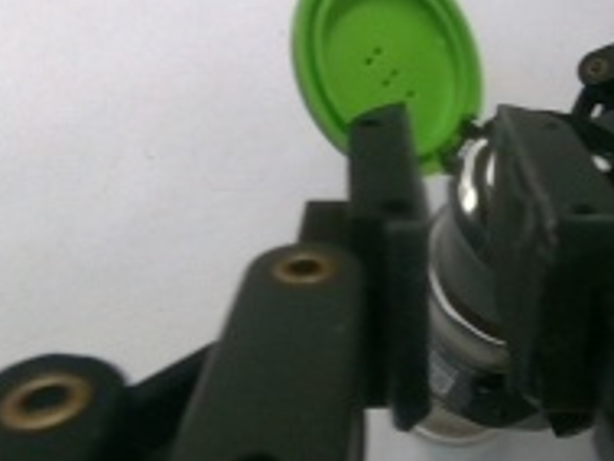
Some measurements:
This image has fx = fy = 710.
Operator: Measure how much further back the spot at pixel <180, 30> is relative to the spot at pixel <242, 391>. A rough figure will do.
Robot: 0.22 metres
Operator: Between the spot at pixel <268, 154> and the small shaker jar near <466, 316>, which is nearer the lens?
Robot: the small shaker jar near <466, 316>
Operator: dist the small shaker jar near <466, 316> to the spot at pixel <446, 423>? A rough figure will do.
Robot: 0.06 metres
